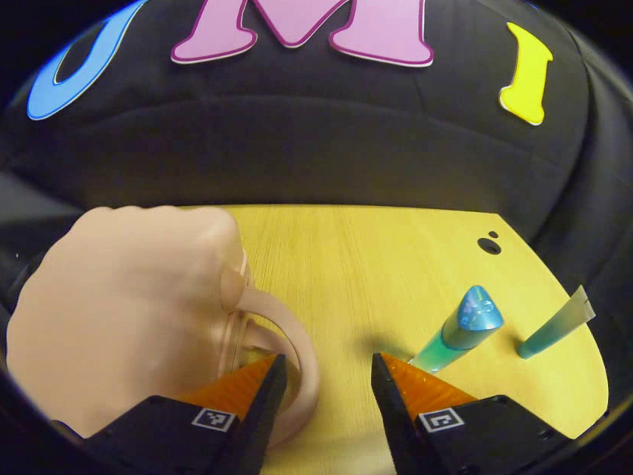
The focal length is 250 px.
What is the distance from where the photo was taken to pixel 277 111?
0.978ft

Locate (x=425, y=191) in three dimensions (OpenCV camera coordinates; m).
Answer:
(0.212, -0.105, 0.433)

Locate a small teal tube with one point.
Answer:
(555, 327)

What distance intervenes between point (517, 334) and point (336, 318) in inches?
10.78

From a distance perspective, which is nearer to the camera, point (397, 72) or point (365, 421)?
point (365, 421)

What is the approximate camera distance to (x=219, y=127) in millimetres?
308

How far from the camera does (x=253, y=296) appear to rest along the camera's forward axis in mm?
180

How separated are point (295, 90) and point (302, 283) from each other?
30.3 centimetres

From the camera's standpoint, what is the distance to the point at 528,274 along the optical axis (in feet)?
1.084

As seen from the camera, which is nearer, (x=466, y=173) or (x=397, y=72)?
(x=397, y=72)

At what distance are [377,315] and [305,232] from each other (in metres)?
0.203

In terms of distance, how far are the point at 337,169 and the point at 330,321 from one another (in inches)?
10.82

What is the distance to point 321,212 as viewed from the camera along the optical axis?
1.532ft

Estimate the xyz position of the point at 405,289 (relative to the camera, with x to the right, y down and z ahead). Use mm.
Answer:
(125, 84, 319)

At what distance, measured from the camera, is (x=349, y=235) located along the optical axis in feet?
1.364

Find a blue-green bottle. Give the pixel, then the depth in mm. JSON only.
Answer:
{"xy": [459, 330], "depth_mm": 127}

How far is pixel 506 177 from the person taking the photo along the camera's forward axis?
0.389 metres

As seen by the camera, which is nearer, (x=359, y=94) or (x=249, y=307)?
(x=249, y=307)

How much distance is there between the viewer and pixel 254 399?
3.29 inches
